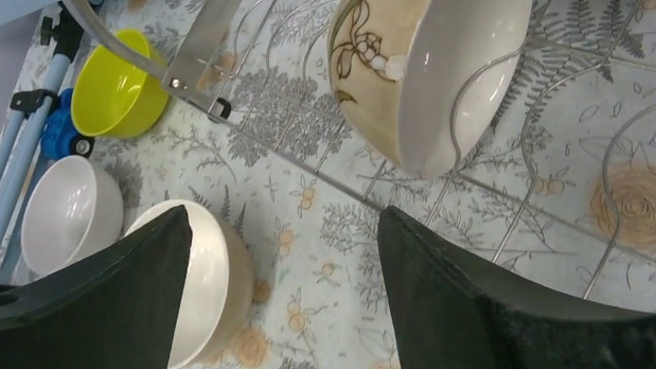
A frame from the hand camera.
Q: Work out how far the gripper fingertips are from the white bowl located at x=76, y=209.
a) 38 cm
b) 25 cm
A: a)
